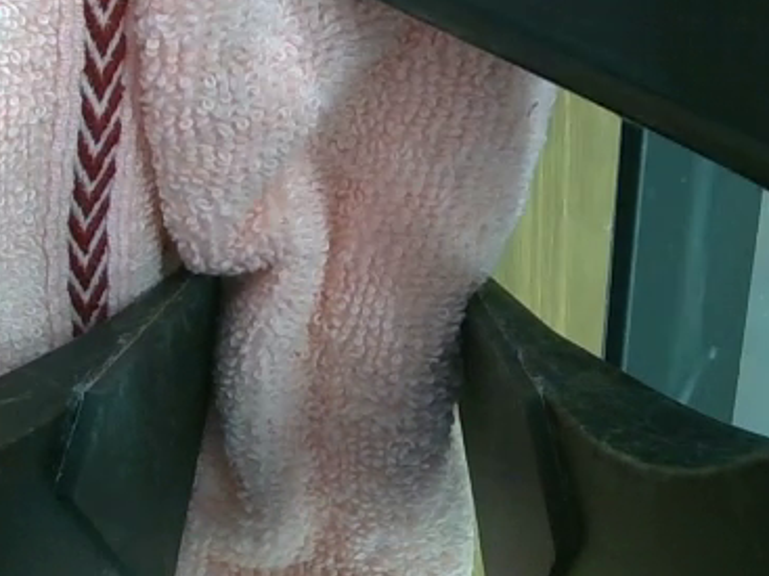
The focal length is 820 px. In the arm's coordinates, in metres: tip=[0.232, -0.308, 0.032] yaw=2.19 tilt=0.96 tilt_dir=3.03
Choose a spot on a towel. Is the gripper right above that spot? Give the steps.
Towel: at (22, 57)
Going straight down, the gripper lands at: (327, 283)
Gap right in the picture ≈ -0.048 m
Gap up in the picture ≈ 0.043 m
Picture right, in the arm's axes = (cos(yaw), sin(yaw)) = (cos(2.19), sin(2.19)) = (-0.580, 0.814)
Picture up, in the arm's axes = (-sin(yaw), cos(yaw)) = (-0.814, -0.580)
Move = gap right × picture right + gap up × picture up = -0.048 × (-0.580, 0.814) + 0.043 × (-0.814, -0.580) = (-0.007, -0.064) m
New position = tip + move = (0.232, -0.308) + (-0.007, -0.064) = (0.225, -0.372) m
Length of the move = √((-0.007)² + (-0.064)²) = 0.064 m
Lined up (within 0.02 m)? 0.064 ≥ 0.02, so no
